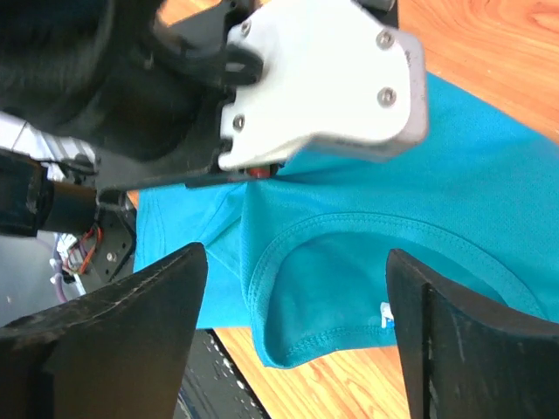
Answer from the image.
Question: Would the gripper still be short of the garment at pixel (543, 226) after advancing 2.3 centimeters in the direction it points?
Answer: Yes.

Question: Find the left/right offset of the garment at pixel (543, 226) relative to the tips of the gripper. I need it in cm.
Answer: 14.2 centimeters to the right.

